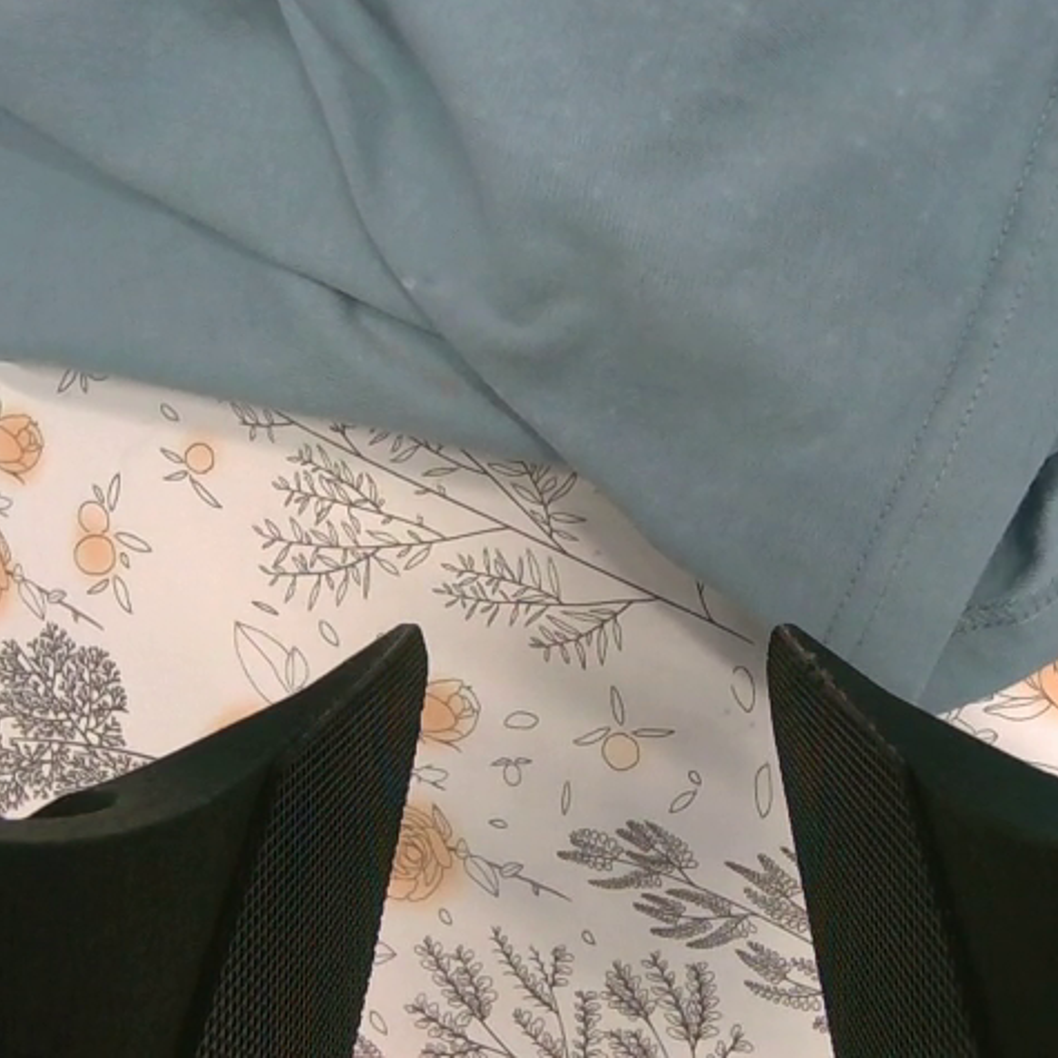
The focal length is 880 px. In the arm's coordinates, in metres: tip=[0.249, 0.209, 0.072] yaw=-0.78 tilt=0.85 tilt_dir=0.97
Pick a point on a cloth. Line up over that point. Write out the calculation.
Cloth: pixel (905, 295)
Where the gripper would land: (646, 604)
Error right in the image ≈ 0.053 m
Error up in the image ≈ 0.063 m
Image right, in the arm's axes = (cos(yaw), sin(yaw)) = (cos(-0.78), sin(-0.78)) = (0.711, -0.703)
Image up, in the arm's axes = (-sin(yaw), cos(yaw)) = (0.703, 0.711)
Move = error right × image right + error up × image up = 0.053 × (0.711, -0.703) + 0.063 × (0.703, 0.711) = (0.082, 0.008) m
New position = tip + move = (0.249, 0.209) + (0.082, 0.008) = (0.331, 0.217) m
Length of the move = √(0.082² + 0.008²) = 0.082 m
Lined up before the move (within 0.02 m)? 0.082 ≥ 0.02, so no
